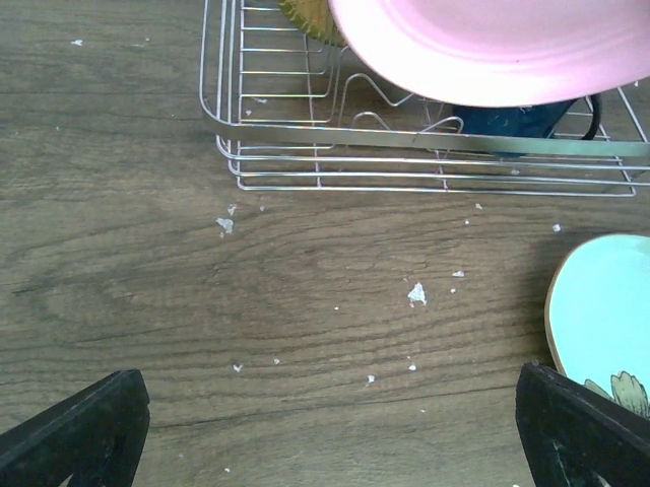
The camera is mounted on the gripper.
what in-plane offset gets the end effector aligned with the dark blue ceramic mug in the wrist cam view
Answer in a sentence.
I'd say 0.171 m to the right and 0.028 m up.

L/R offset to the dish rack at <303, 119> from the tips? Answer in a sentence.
My estimate is 0.026 m to the left.

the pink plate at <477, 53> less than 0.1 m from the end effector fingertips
No.

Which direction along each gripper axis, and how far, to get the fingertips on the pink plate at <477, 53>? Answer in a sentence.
The TCP reaches the pink plate at <477, 53> after a tool-frame translation of 0.091 m to the right, 0.078 m up and 0.201 m forward.

